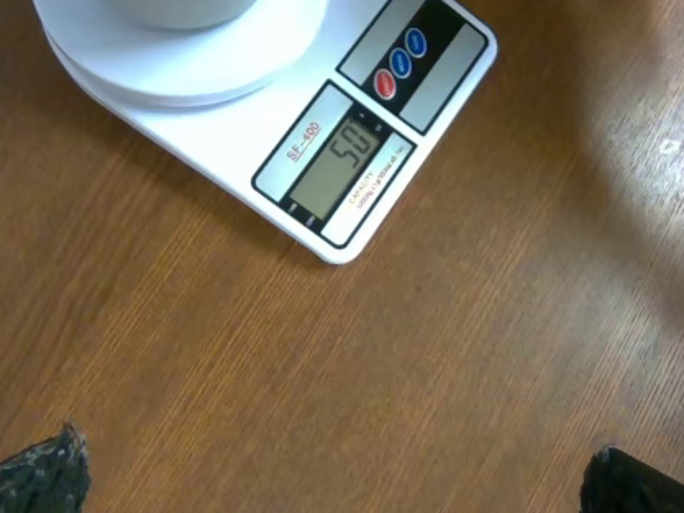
Q: Is my end effector aligned on the scale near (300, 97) inside 0.02 m?
A) Yes
B) No
A: B
Q: Give the along-axis distance from the fingertip plane to the display.
A) 0.117 m
B) 0.194 m
C) 0.071 m
D) 0.043 m
A: B
Q: Tell me the sideways offset of the display relative to the end effector.
A: Right 0.001 m
Q: What forward distance along the gripper's axis separates the fingertips from the scale?
A) 0.401 m
B) 0.206 m
C) 1.522 m
D) 0.781 m
A: B
